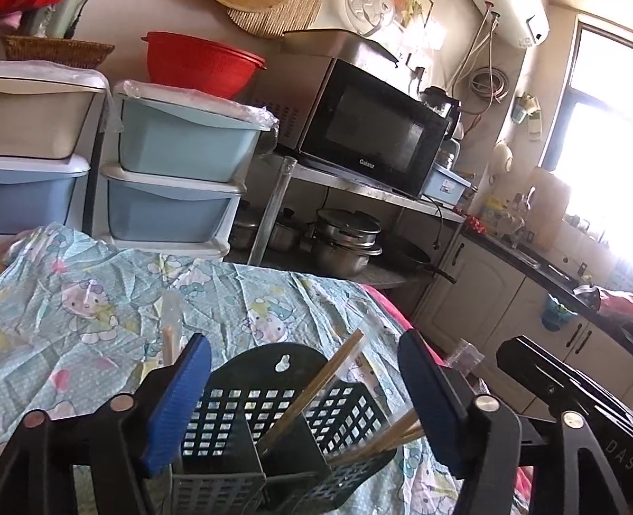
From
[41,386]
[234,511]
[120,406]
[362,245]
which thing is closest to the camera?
[120,406]

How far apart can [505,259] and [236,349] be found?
142.8cm

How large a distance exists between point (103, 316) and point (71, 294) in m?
0.066

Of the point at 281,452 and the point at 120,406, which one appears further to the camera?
the point at 281,452

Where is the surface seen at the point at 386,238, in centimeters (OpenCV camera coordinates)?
(34.2, -9.2, 157.1)

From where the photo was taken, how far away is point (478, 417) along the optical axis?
67mm

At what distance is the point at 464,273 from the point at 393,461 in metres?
1.399

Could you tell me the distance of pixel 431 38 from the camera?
128.3cm

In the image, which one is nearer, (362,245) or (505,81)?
(362,245)

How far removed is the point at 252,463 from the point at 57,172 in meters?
0.566

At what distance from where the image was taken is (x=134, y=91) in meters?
0.448

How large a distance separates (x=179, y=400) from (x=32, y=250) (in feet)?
1.630

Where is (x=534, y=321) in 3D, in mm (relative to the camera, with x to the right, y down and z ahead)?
(1035, 295, 1267)

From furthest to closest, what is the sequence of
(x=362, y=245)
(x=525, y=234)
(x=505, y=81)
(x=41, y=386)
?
(x=525, y=234)
(x=505, y=81)
(x=362, y=245)
(x=41, y=386)

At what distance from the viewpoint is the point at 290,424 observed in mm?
239

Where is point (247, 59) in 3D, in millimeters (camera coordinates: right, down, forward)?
(-139, -411, 576)

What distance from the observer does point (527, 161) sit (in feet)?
5.577

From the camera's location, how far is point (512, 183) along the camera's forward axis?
1.760 m

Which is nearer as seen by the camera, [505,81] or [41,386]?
[41,386]

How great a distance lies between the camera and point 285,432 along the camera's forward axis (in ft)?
0.787

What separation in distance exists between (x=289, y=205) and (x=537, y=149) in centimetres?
165.4

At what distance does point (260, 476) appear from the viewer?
17.1 centimetres

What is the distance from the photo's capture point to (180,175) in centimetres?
60.6
